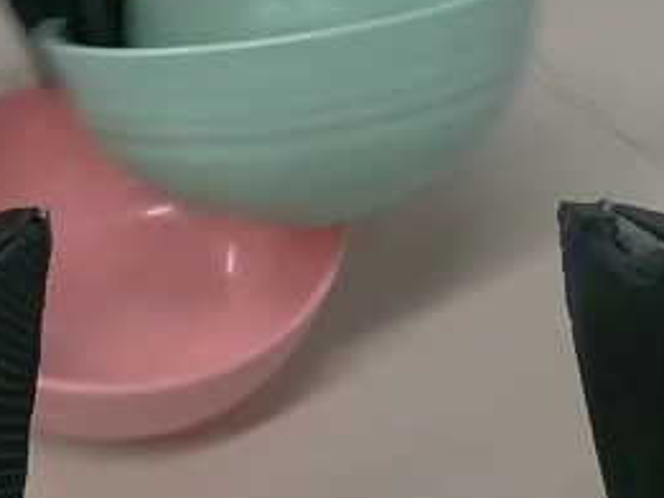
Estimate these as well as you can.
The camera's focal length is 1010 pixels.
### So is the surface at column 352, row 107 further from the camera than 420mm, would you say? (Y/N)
N

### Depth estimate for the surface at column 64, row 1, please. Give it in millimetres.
266

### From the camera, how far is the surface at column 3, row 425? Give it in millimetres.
83

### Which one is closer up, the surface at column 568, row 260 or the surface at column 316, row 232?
surface at column 568, row 260

